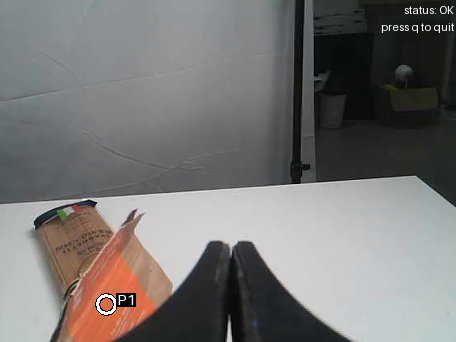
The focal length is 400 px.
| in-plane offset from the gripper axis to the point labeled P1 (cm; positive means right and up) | (-6.3, -6.3) |
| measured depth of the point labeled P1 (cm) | 21.3 |
